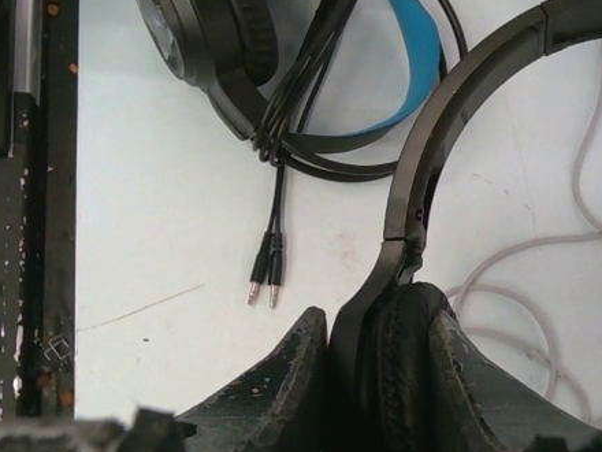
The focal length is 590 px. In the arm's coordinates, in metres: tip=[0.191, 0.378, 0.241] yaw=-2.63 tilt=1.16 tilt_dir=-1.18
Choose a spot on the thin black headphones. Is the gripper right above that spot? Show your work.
Thin black headphones: pixel (381, 441)
Where the gripper would land: (376, 320)
Gap right in the image ≈ -0.005 m
Gap up in the image ≈ -0.028 m
Image right, in the arm's axes = (cos(yaw), sin(yaw)) = (cos(-2.63), sin(-2.63)) = (-0.872, -0.490)
Image up, in the arm's axes = (-sin(yaw), cos(yaw)) = (0.490, -0.872)
Move = gap right × image right + gap up × image up = -0.005 × (-0.872, -0.490) + (-0.028) × (0.490, -0.872) = (-0.009, 0.027) m
New position = tip + move = (0.191, 0.378) + (-0.009, 0.027) = (0.182, 0.405) m
Distance to move = √((-0.009)² + 0.027²) = 0.028 m
Lined up (within 0.02 m)? 0.028 ≥ 0.02, so no
